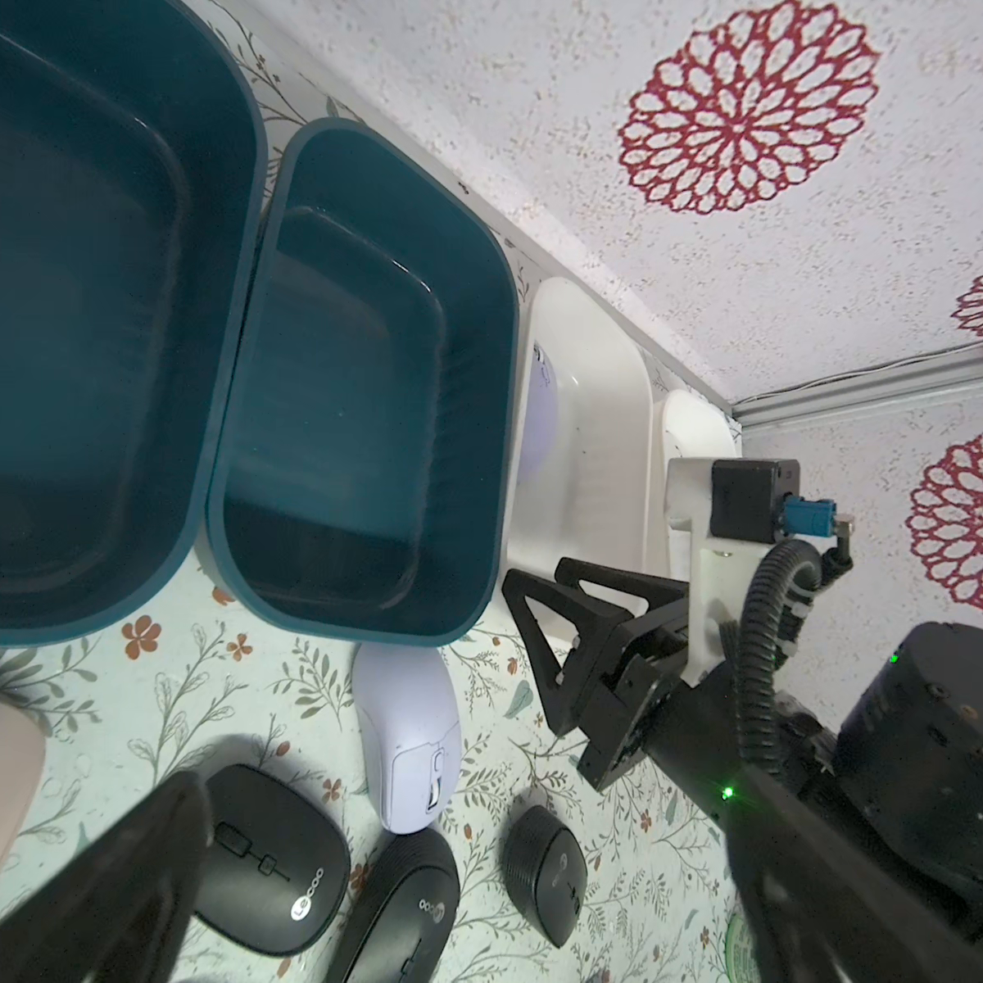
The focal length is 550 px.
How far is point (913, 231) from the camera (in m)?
0.490
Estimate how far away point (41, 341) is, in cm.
23.7
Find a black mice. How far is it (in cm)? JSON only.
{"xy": [275, 865], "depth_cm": 24.9}
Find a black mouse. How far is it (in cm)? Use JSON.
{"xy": [542, 865], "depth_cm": 36.7}
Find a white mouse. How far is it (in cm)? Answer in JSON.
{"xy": [411, 739], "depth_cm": 30.2}
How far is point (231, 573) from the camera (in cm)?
21.8
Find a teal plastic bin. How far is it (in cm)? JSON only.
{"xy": [357, 489], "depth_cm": 33.8}
